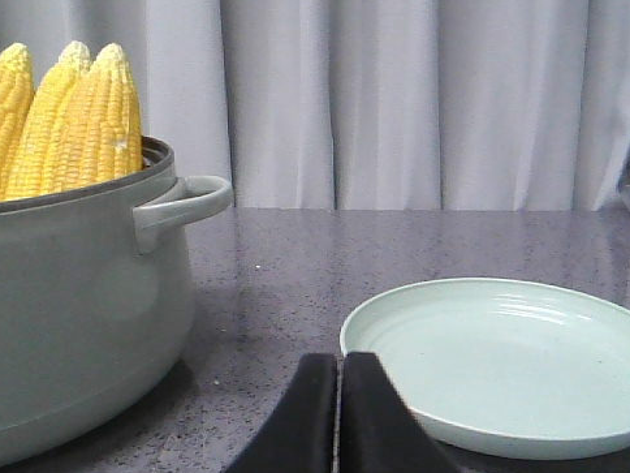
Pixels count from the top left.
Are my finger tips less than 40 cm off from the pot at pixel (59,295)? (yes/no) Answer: yes
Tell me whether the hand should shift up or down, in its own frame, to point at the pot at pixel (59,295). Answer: down
